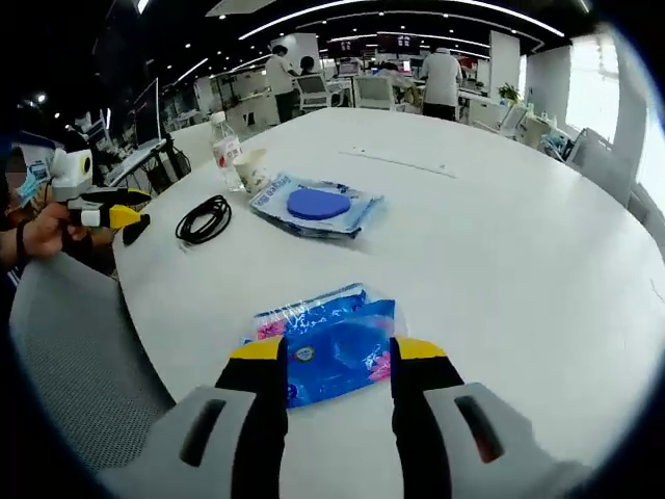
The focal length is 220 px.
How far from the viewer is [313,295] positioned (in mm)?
234

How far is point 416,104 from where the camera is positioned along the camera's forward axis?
2.082 meters

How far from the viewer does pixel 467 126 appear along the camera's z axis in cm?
72.4

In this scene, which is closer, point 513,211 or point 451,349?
point 451,349

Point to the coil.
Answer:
(205, 218)

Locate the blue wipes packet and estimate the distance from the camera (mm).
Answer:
[324, 340], 175 mm

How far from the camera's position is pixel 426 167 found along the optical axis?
0.427 metres

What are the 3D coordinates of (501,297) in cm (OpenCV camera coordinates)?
(19.3, 6.1, 19.9)

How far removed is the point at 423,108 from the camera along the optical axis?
82.88 inches

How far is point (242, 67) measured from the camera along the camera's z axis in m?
3.688

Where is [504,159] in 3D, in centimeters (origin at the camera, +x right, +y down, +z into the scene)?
(50.4, -25.8, 47.7)

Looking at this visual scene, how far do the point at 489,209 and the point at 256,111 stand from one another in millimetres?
5197

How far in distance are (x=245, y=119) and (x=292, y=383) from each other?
5397 mm

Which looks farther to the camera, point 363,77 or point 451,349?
point 363,77

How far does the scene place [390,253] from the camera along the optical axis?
268 mm

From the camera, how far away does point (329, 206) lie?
1.079ft

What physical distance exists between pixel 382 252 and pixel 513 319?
0.607 ft

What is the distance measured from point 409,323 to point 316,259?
0.444ft

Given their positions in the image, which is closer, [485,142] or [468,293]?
[468,293]
